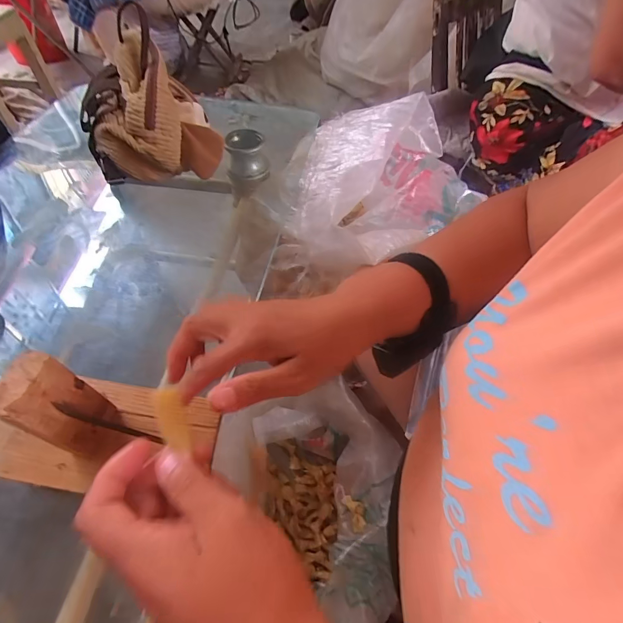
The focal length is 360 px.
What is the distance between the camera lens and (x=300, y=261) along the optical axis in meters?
0.53

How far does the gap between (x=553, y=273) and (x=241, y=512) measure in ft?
0.75

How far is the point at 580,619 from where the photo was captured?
146 mm

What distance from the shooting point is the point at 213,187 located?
2.236 ft

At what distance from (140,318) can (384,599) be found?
19.73 inches

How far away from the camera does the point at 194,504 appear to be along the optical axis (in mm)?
178

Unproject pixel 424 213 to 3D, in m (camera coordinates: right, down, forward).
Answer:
(0.152, -0.132, 0.487)

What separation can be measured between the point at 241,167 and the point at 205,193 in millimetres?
123

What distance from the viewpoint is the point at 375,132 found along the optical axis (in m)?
0.52

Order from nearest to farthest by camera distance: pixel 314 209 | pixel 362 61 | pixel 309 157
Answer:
pixel 314 209
pixel 309 157
pixel 362 61

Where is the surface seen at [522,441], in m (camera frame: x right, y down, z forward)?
(0.115, 0.071, 0.196)

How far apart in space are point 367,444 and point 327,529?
7.38 inches

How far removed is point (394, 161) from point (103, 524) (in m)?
0.54

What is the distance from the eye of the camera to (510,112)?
749 millimetres

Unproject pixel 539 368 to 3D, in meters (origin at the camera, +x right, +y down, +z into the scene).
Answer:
(0.126, 0.031, 0.199)

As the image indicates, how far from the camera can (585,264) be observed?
20.7 centimetres

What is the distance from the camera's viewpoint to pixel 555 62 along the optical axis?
2.172 ft

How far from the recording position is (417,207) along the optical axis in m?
0.49

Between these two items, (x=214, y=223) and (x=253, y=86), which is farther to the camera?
(x=253, y=86)

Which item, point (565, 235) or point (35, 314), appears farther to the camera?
point (35, 314)

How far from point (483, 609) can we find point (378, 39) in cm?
160.0

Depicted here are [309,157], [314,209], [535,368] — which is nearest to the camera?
[535,368]

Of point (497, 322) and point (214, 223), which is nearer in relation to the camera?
point (497, 322)
